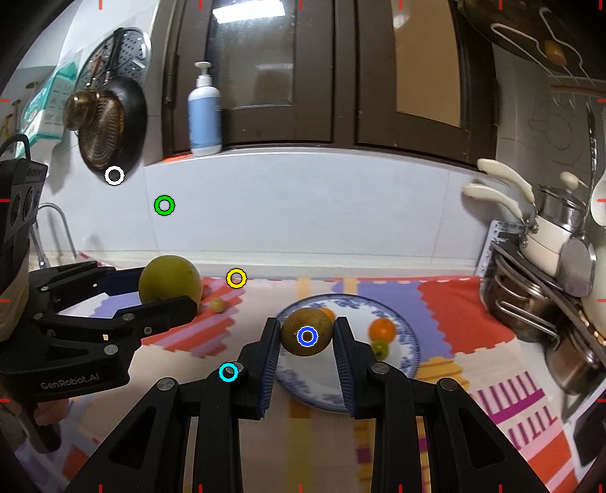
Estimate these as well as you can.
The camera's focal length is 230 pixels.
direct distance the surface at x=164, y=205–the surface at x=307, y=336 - 43.1 cm
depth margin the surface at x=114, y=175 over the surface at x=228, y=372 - 26.7 cm
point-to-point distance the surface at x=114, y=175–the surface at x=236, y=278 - 35.5 cm
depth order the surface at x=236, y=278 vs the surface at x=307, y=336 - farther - the surface at x=236, y=278
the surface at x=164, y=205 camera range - 39.4 cm
